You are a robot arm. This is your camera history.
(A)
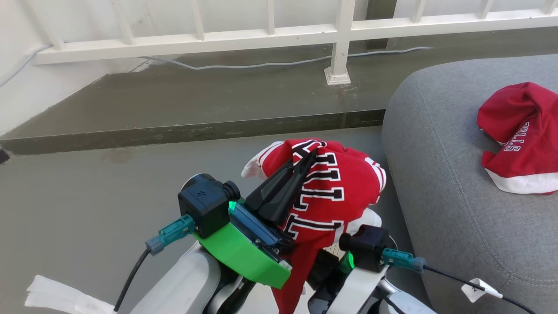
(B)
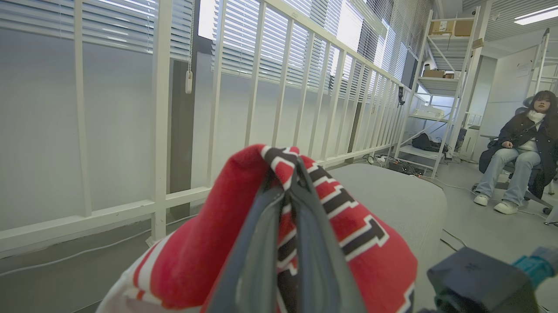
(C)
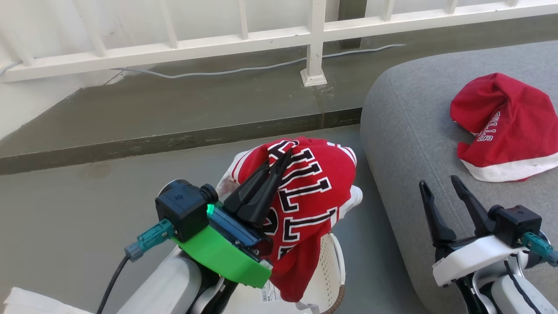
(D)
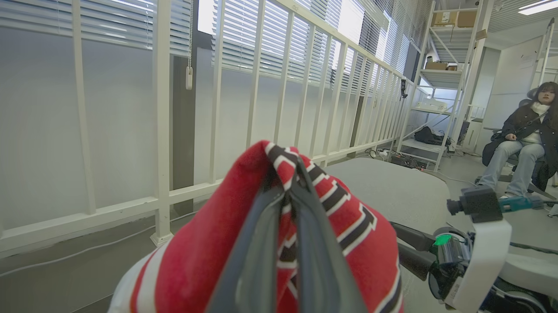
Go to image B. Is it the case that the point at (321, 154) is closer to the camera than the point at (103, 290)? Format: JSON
{"value": false}
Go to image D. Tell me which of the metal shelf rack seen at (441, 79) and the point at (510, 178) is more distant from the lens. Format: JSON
{"value": "metal shelf rack seen at (441, 79)"}
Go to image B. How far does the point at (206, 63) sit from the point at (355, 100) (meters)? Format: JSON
{"value_m": 1.70}
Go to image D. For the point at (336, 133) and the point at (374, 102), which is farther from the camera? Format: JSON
{"value": "point at (374, 102)"}
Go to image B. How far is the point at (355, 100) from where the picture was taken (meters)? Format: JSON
{"value_m": 2.20}
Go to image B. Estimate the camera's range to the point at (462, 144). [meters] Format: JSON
{"value_m": 3.64}
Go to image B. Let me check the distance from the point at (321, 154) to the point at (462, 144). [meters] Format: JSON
{"value_m": 3.39}
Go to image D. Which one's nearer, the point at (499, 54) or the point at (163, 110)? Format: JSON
{"value": "point at (163, 110)"}
